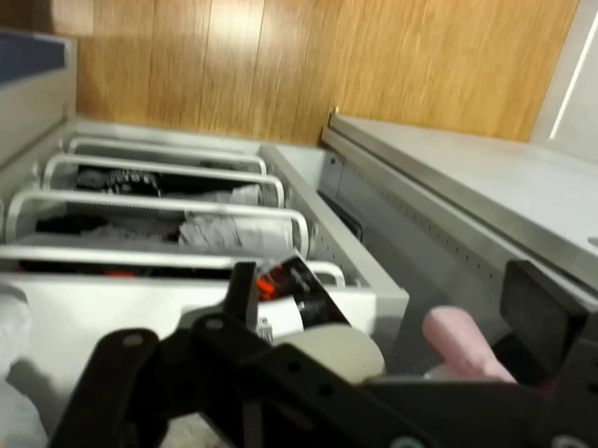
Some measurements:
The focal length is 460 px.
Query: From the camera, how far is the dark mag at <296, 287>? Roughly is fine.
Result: Roughly 18 in.
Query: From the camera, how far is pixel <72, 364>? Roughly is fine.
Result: Roughly 17 in.
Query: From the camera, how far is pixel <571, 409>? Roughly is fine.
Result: Roughly 3 in.
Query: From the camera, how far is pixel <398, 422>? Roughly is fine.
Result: Roughly 3 in.
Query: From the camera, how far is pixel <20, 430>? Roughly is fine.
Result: Roughly 16 in.
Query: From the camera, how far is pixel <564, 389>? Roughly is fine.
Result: Roughly 3 in.
